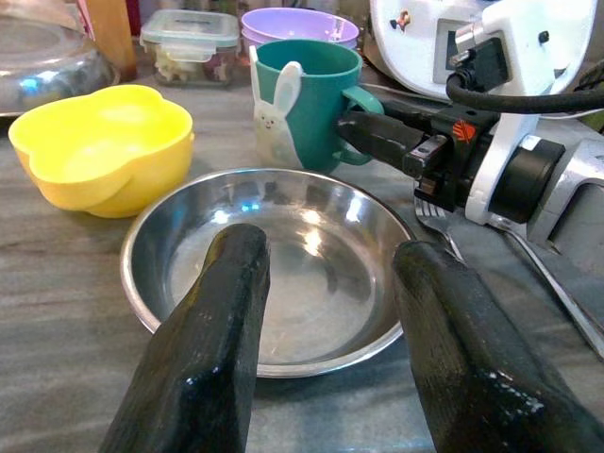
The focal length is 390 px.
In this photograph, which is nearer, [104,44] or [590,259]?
[590,259]

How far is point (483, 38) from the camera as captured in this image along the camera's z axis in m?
0.176

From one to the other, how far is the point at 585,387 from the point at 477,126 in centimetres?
15.3

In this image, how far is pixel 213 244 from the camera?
96 millimetres

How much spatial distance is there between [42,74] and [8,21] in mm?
109

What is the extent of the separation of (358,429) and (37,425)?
13.8 cm

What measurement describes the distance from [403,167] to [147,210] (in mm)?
152

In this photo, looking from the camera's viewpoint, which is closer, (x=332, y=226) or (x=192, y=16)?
(x=332, y=226)

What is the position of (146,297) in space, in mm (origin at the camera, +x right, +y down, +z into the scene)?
(-77, 35, 183)

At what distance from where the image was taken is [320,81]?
0.828 ft

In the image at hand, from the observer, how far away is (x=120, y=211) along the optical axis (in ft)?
0.809

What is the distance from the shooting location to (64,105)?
273 mm

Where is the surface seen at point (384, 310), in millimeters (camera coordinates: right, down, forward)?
(45, 47, 211)

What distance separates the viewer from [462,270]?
82 millimetres

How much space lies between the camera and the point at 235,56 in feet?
1.559

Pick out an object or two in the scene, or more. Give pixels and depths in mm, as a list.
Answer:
- fork (428,212): 301 mm

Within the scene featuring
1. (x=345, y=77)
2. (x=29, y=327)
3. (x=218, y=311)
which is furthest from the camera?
(x=345, y=77)

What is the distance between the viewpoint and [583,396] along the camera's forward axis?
0.652ft
